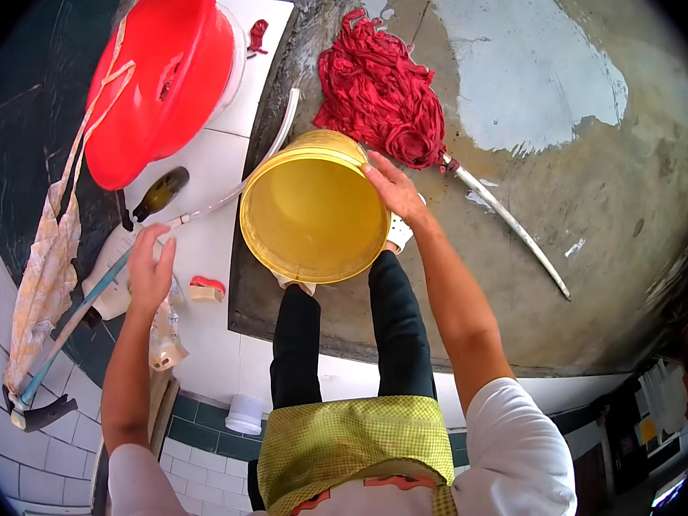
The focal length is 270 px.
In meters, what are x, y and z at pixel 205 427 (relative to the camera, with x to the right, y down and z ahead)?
(-0.967, 1.172, 1.374)

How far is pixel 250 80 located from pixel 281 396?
0.665 metres

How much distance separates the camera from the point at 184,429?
4.286ft

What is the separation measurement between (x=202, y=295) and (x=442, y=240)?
0.760m

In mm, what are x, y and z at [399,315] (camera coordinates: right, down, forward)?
(112, 115, 521)

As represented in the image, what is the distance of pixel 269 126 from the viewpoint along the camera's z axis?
1.817 feet

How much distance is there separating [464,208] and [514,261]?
12.47 inches

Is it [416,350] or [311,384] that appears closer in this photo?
[416,350]

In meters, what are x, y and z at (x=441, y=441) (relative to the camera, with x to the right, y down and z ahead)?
(0.166, 0.308, 0.346)

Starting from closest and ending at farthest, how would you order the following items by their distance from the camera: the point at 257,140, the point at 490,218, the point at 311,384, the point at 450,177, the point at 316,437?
the point at 316,437, the point at 311,384, the point at 257,140, the point at 450,177, the point at 490,218

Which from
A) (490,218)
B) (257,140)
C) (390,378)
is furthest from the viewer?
(490,218)

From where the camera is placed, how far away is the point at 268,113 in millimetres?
530

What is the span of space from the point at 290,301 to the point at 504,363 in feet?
1.770

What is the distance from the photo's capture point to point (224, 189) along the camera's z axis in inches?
22.86

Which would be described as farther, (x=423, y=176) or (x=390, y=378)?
(x=423, y=176)

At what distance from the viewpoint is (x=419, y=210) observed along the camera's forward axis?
0.363 m

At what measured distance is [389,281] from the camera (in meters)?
0.611

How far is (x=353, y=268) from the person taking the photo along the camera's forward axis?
0.514 m

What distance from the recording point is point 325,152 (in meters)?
0.375

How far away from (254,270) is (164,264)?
556 mm

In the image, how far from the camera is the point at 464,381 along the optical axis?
257mm

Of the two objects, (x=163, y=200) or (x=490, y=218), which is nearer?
(x=163, y=200)

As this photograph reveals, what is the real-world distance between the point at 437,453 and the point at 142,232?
0.572 m
